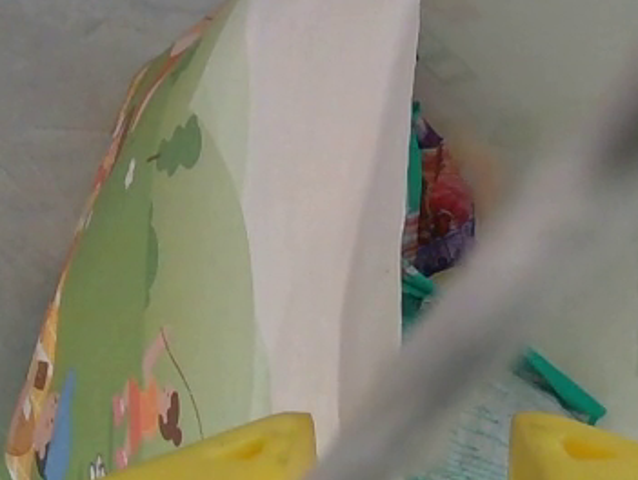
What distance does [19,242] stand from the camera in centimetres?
31.2

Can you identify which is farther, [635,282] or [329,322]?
[635,282]

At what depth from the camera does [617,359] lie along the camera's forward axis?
243 millimetres

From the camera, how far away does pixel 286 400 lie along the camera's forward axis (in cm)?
10.5

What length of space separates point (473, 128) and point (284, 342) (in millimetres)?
194

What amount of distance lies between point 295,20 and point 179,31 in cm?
24.3

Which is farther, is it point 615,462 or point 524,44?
point 524,44

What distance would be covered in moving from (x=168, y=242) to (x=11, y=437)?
156mm

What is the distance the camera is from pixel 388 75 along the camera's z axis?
0.09 metres

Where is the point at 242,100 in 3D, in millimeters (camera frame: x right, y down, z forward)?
(-14, -26, 134)

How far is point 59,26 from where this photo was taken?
321mm

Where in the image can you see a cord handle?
(618, 144)

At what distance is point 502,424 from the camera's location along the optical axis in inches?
8.64

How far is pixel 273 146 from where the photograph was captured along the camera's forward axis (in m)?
0.12

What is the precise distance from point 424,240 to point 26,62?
185mm

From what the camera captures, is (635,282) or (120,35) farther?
(120,35)

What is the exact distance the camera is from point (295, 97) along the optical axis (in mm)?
115

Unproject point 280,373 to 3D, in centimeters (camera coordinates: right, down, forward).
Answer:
(-0.5, 1.9, 10.9)
